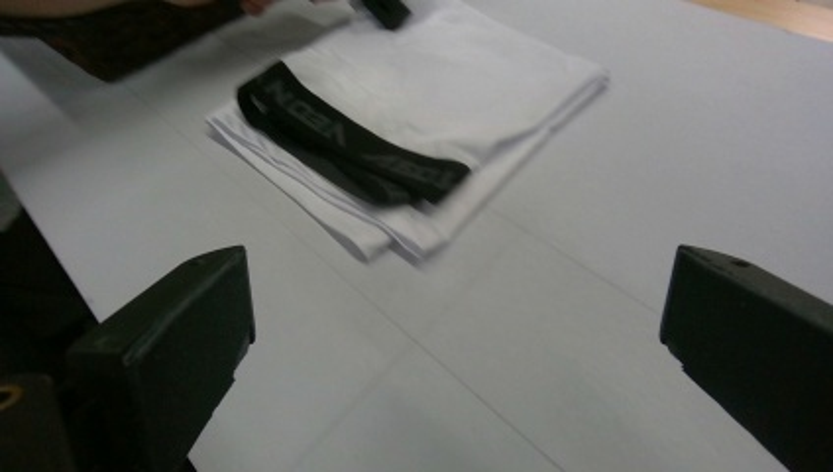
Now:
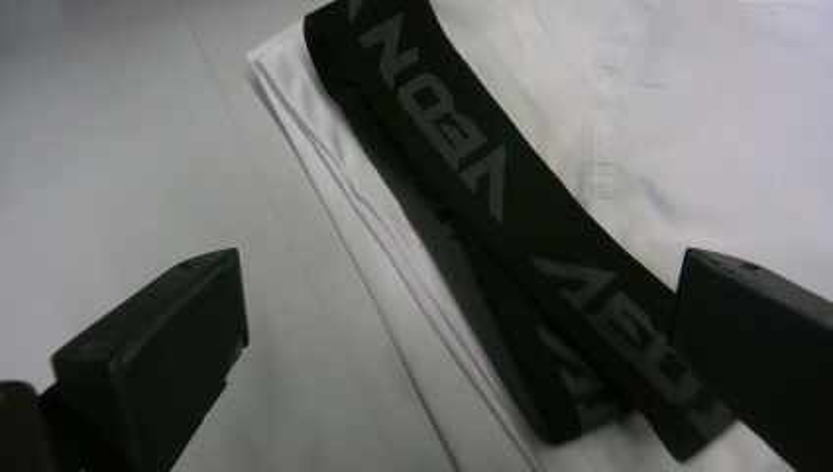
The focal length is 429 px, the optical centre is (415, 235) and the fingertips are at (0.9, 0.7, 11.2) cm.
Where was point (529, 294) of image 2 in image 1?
[362, 166]
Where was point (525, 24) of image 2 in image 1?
[342, 80]
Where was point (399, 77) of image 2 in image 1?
[286, 103]
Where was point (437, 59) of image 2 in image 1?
[301, 94]
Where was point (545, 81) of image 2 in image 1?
[356, 98]
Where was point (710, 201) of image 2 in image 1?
[437, 124]
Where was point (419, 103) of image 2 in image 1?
[297, 111]
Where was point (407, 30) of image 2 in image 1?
[285, 84]
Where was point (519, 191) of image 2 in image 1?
[351, 135]
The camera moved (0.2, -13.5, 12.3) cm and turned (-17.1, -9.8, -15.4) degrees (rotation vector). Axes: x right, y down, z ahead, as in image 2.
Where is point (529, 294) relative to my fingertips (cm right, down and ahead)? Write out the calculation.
Same point in image 1: (362, 166)
Lens distortion: small
Corrected for the turn = (362, 166) rotated by (17.1, 9.8, 15.4) degrees = (474, 22)
Disparity in y = 22 - 294 = -272 px
Pixels from centre = 22 - 235 = -213 px
Depth = (focal length * move down - pixels from centre * move ahead) / disparity = (429 * (-13.5) - (-213) * 12.3) / (-272) = (-5791.5 - (-2619.9)) / (-272) = -3171.6 / (-272) = 11.7 cm
Right of the camera = (x - centre x) * depth / focal length = (529 - 415) * 11.7 / 429 = 3.1 cm
Down from the camera = (y - centre y) * depth / focal length = (294 - 235) * 11.7 / 429 = 1.6 cm
From the fingertips = (right, down, depth) - fingertips = (3.1, 1.6, 11.7) - (0.9, 0.7, 11.2) = (2.2, 0.9, 0.5) cm
Would closing now pinch that exact spot? maybe
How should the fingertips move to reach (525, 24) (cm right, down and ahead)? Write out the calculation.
Same point in image 1: (342, 80)
Lens distortion: small
Corrected for the turn = (342, 80) rotated by (17.1, 9.8, 15.4) degrees = (480, -92)
Disparity in y = -92 - 24 = -116 px
Pixels from centre = -92 - 235 = -327 px
Depth = (focal length * move down - pixels from centre * move ahead) / disparity = (429 * (-13.5) - (-327) * 12.3) / (-116) = (-5791.5 - (-4022.1)) / (-116) = -1769.4 / (-116) = 15.3 cm
Right of the camera = (x - centre x) * depth / focal length = (525 - 415) * 15.3 / 429 = 3.9 cm
Down from the camera = (y - centre y) * depth / focal length = (24 - 235) * 15.3 / 429 = -7.5 cm
From the fingertips = (right, down, depth) - fingertips = (3.9, -7.5, 15.3) - (0.9, 0.7, 11.2) = (3.0, -8.2, 4.1) cm
Would closing now pinch that exact spot? no
